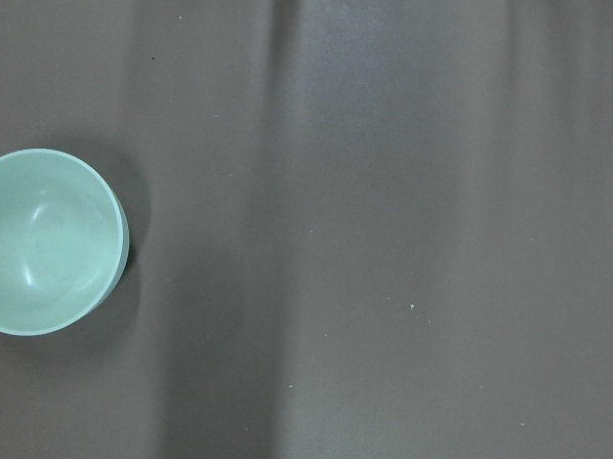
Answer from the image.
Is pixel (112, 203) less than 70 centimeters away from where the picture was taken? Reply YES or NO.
YES
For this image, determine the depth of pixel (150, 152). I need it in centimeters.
40.2 centimeters
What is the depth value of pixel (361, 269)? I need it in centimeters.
38.3 centimeters
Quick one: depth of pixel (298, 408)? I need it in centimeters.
37.2 centimeters
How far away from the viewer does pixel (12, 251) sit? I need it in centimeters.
38.6 centimeters
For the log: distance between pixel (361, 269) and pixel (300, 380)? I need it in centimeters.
10.0 centimeters
